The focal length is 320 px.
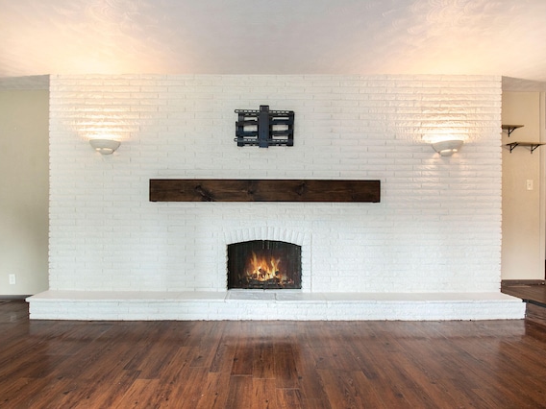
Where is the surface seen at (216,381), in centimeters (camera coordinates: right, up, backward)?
(-37, -118, -213)

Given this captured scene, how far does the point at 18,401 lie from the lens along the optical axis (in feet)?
6.21

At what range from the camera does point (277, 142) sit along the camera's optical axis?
3.49m

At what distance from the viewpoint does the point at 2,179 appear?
12.9ft

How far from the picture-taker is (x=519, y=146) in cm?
452

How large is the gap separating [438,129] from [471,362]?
2.35 m

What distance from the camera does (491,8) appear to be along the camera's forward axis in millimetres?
2345

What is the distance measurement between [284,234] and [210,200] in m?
0.89

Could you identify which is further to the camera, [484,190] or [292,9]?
[484,190]

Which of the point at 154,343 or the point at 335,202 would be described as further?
the point at 335,202

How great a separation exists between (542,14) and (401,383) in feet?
9.40

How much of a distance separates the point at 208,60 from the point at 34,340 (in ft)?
9.87

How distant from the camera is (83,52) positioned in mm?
2988

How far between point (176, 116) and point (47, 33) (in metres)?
1.28

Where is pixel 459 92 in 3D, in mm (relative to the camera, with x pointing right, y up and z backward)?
(2066, 1239, -3587)

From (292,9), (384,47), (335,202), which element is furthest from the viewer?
(335,202)

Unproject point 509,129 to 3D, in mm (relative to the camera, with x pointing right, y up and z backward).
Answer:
(3235, 1032, -4441)

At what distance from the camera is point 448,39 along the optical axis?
2.78m

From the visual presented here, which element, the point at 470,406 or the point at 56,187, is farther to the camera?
the point at 56,187

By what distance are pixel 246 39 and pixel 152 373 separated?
274 centimetres

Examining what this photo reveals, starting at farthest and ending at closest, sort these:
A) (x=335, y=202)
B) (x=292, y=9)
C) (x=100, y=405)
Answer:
(x=335, y=202)
(x=292, y=9)
(x=100, y=405)

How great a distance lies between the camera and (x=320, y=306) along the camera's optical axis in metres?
3.26

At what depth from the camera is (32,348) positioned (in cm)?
260
